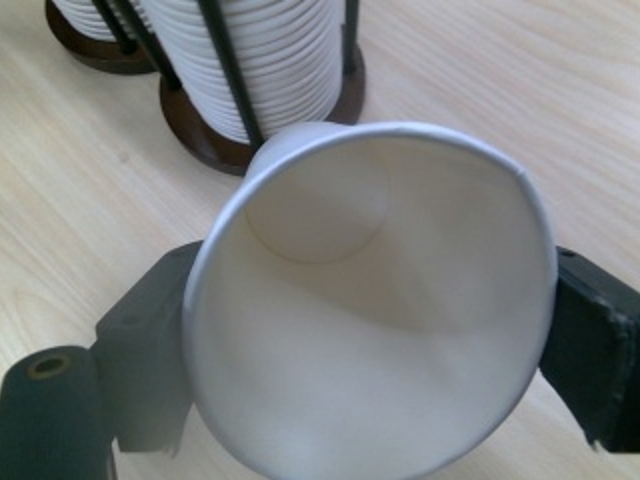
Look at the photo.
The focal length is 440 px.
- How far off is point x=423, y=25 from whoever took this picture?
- I'd say 244 mm.
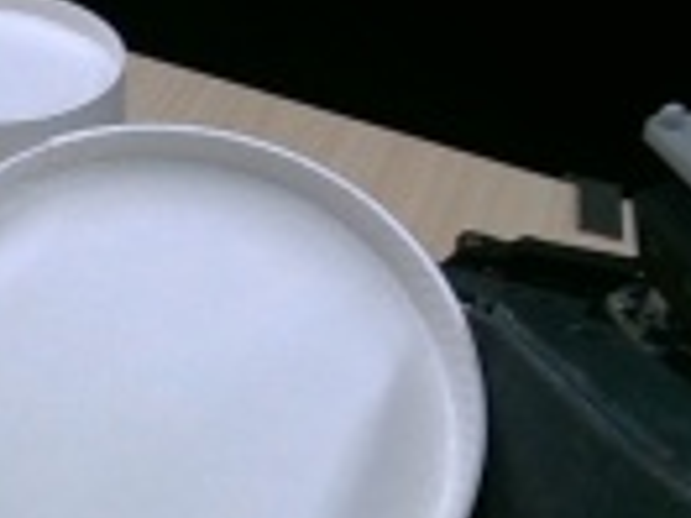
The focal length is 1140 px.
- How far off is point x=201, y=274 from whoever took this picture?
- I'd say 99 mm.
